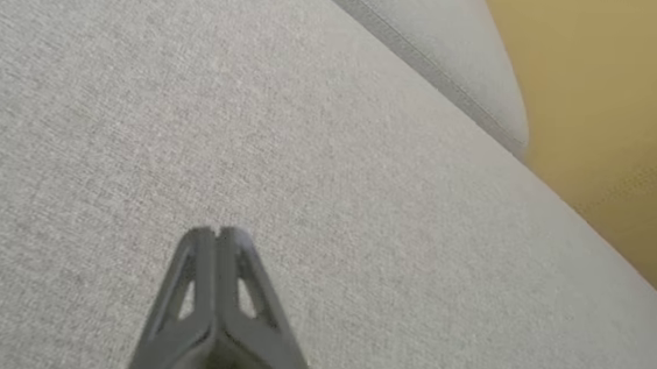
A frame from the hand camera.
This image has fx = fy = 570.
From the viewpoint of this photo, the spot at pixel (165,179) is eight inches away.
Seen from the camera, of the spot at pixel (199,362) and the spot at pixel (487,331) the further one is the spot at pixel (487,331).
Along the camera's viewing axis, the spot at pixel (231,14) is eleven inches out.
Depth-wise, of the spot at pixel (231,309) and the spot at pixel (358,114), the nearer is the spot at pixel (231,309).
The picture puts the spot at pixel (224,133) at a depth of nine inches.
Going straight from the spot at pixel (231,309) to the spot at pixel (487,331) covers nine inches.
